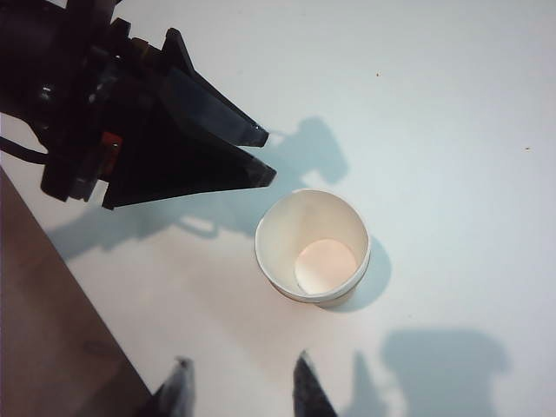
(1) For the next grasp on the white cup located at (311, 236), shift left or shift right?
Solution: right
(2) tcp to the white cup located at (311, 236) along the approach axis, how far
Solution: approximately 23.1 cm
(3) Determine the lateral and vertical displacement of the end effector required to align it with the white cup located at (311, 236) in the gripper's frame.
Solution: 3.0 cm to the right / 12.9 cm down
